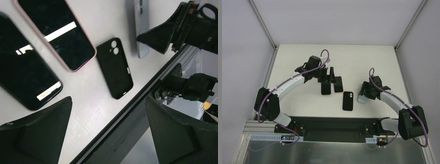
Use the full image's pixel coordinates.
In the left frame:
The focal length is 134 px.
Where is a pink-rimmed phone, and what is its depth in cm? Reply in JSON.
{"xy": [56, 34], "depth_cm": 23.1}
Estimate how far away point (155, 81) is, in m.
0.481
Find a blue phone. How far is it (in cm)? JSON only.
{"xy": [143, 30], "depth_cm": 33.7}
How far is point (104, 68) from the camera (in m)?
0.318
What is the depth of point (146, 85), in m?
0.448
